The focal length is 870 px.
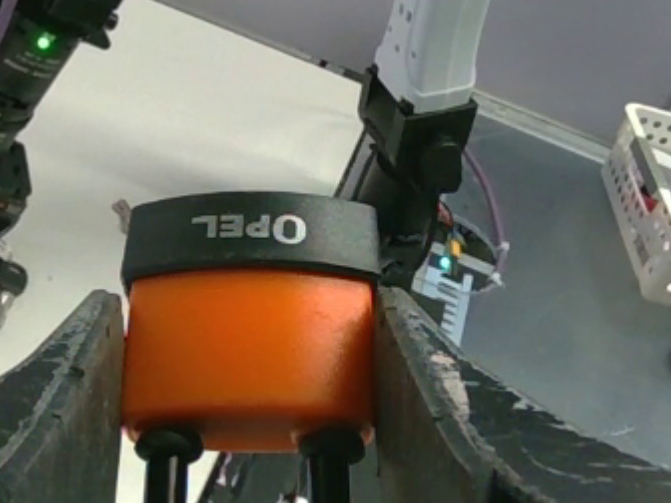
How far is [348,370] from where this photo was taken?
14.0 centimetres

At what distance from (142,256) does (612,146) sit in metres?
0.905

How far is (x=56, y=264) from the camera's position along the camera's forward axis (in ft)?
1.967

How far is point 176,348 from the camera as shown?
0.138 meters

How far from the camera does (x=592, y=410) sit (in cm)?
66.3

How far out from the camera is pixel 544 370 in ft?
2.226

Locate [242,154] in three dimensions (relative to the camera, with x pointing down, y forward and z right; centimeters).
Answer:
(-8.7, 76.3, -8.4)

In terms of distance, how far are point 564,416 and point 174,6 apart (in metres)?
0.655

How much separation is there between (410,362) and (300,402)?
0.094 ft

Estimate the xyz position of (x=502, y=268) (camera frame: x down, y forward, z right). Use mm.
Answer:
(14, 757, 141)

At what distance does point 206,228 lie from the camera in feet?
0.483

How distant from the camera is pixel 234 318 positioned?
0.140 meters

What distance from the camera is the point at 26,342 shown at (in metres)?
0.544

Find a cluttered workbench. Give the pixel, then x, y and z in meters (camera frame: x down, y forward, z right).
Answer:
[602, 374], at (0.094, 0.694, 0.205)

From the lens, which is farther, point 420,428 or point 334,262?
point 334,262

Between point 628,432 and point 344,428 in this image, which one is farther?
point 628,432

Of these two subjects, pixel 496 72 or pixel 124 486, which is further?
pixel 496 72
